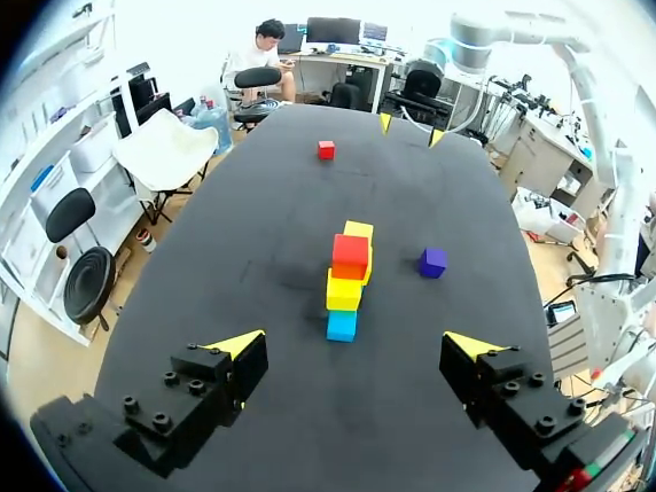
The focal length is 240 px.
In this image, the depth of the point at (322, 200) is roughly 0.42 m.
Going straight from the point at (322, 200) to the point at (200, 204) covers 0.23 m.
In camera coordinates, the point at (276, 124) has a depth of 0.61 m.
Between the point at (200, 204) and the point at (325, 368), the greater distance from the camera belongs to the point at (200, 204).
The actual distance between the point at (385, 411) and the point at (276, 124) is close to 0.69 m.
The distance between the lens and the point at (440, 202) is 0.44 m.
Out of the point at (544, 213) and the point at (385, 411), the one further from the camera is the point at (544, 213).
